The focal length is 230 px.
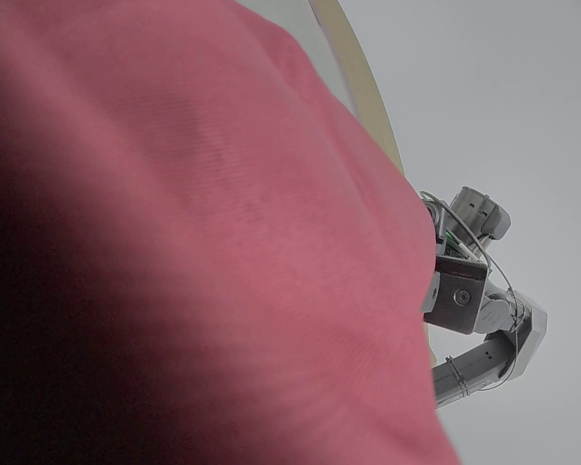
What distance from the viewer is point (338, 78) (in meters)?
0.463

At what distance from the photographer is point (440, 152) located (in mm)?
554

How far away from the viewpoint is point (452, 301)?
0.451 ft

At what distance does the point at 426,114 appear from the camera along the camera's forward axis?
552mm

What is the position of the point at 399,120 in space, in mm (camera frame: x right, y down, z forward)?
(281, -295, 557)

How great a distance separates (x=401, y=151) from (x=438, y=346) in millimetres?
572

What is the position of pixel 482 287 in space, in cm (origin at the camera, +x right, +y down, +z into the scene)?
(12.5, 3.1, 12.3)

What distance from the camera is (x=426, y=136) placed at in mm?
555

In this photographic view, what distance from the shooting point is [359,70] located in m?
0.490

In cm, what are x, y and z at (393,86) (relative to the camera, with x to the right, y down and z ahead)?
(27.1, -39.6, 55.5)

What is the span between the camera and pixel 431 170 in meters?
0.558

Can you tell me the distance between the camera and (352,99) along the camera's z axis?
1.516 ft

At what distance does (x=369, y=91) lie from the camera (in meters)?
0.502
